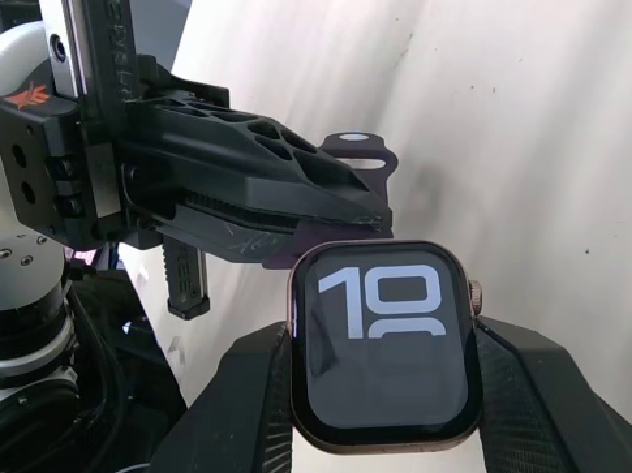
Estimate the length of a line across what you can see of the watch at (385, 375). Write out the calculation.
Real size ≈ 4.0 cm
Edges: (381, 241), (388, 452)
Apparent size = √((388 - 381)² + (452 - 241)²) = 211 px
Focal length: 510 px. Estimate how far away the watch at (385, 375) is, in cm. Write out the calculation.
Depth = focal length × real size / apparent size = 510 × 4.0 / 211 = 9.7 cm
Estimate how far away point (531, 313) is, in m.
0.135
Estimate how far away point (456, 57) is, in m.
0.183
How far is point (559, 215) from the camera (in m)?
0.134
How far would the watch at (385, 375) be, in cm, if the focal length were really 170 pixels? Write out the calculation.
Depth = focal length × real size / apparent size = 170 × 4.0 / 211 = 3.2 cm
